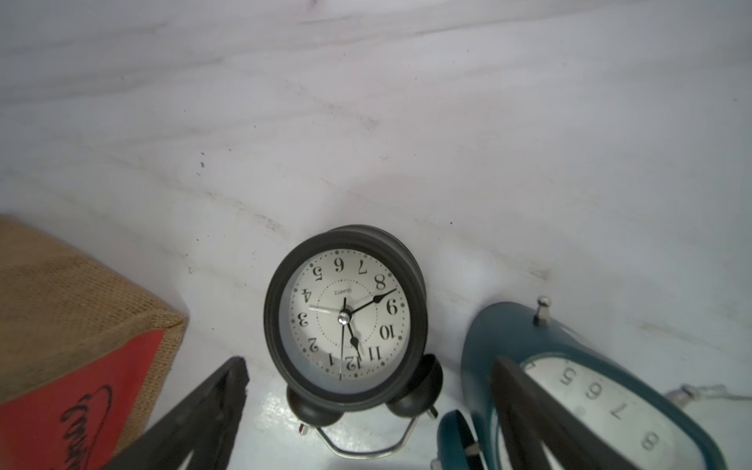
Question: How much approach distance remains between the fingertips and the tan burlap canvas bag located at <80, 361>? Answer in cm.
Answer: About 2.7 centimeters.

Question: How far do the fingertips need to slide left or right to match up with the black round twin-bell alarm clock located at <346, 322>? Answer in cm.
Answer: 1.1 centimeters to the left.

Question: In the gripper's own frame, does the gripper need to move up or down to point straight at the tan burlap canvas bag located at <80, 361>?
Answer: Down.

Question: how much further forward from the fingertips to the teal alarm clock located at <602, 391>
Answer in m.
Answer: About 0.007 meters.

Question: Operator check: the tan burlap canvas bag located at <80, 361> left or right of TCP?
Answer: Left.

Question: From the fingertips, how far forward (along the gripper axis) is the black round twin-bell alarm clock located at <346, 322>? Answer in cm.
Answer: About 3.3 centimeters.

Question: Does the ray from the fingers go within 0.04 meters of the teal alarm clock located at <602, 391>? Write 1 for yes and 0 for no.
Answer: 0

